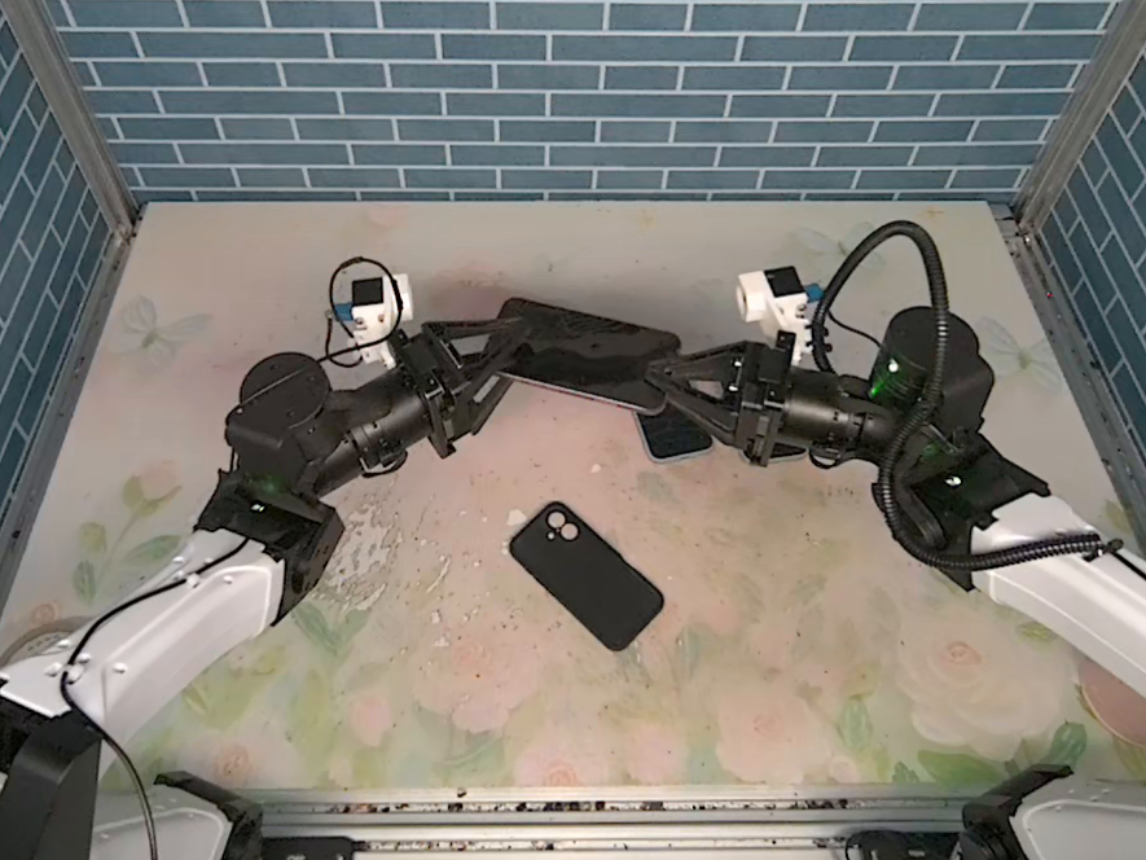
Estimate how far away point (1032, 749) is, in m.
0.82
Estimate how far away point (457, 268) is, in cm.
118.5
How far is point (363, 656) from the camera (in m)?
0.88
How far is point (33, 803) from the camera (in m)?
0.41
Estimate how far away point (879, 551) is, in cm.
94.5
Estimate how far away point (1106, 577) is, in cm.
52.8
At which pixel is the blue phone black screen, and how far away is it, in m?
(663, 441), 1.004 m
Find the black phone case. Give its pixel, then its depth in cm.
(595, 580), 92.7 cm
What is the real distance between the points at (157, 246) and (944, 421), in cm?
97.9
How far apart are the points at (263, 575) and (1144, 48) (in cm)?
105.5
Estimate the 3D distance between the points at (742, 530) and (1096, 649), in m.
0.45
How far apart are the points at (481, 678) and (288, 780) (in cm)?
18.2
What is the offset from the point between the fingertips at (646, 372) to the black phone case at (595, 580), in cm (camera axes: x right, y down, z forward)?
-2.8, 21.9, 20.8
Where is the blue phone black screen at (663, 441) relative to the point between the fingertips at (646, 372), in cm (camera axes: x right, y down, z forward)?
4.9, 9.5, 28.4
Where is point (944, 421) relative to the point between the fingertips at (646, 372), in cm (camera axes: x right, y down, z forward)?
17.5, 2.2, -11.7
